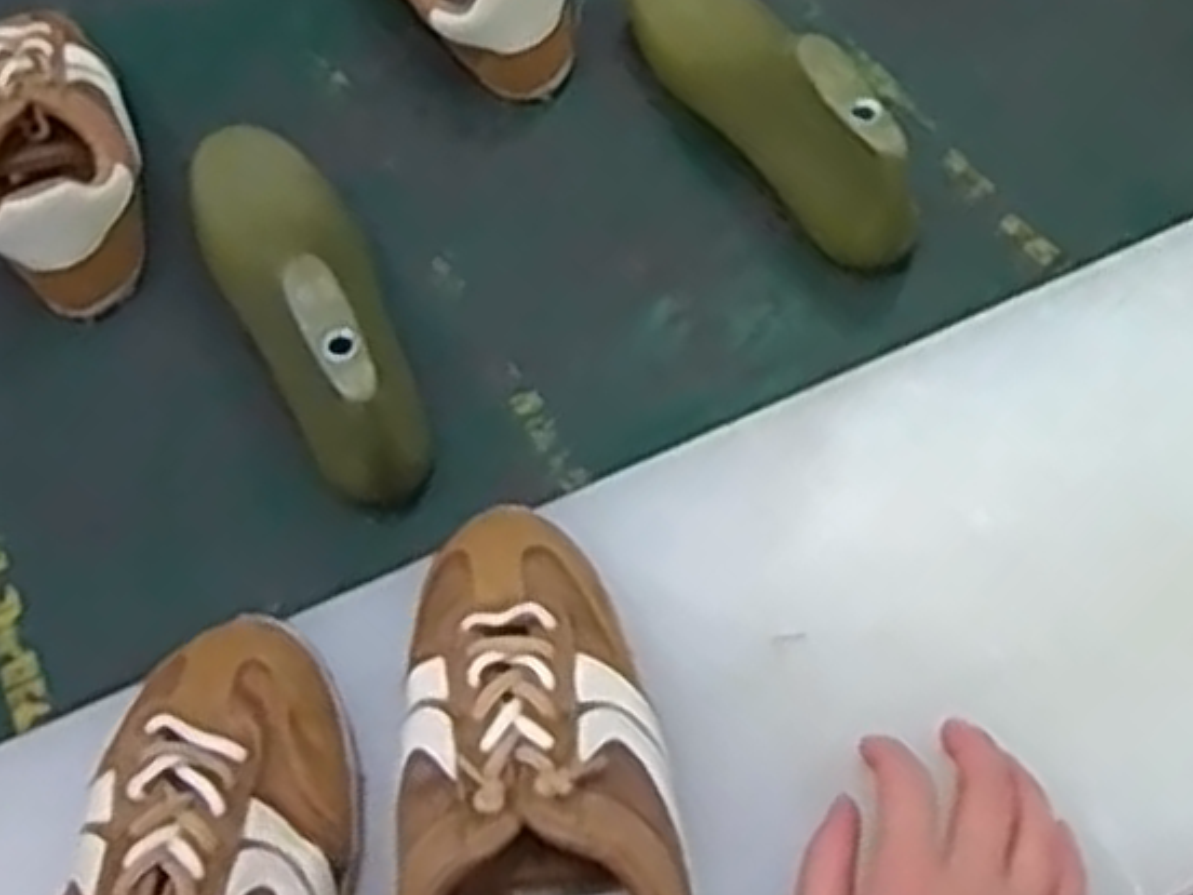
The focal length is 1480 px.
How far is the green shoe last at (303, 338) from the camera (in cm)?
72.6
